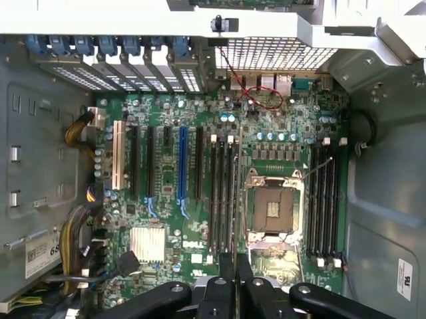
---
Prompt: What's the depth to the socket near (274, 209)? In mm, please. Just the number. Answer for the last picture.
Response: 332

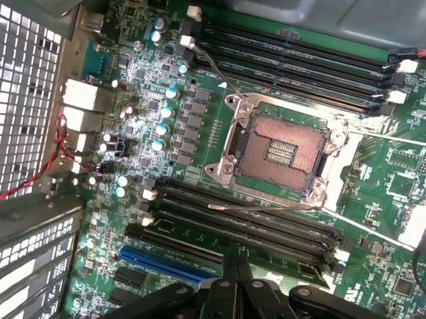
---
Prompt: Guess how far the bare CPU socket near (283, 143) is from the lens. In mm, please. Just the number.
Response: 198

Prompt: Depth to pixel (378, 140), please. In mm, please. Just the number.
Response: 192

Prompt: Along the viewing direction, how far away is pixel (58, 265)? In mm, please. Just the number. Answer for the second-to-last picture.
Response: 286

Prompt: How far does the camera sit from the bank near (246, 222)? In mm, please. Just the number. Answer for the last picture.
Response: 207

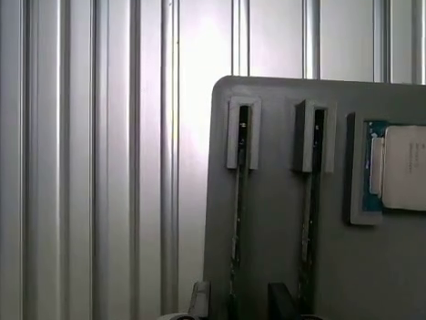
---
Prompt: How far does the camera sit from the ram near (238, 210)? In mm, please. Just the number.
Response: 190

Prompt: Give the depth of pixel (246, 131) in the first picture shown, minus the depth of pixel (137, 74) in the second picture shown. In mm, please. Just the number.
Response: 125

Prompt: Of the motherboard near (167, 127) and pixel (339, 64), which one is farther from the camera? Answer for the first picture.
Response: motherboard near (167, 127)

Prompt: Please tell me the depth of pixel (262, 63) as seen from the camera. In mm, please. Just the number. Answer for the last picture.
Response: 200

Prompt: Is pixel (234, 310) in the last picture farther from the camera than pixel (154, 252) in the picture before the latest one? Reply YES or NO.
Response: NO

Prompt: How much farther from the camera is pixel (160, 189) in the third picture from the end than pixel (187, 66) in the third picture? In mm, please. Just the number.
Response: 137

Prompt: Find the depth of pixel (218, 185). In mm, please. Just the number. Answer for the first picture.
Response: 333

